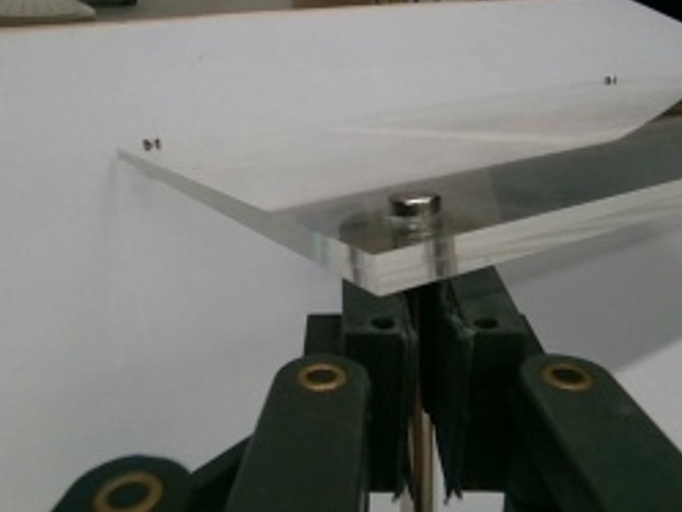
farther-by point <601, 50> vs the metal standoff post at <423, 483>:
15 inches
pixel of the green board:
not in the image
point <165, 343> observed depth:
8 inches
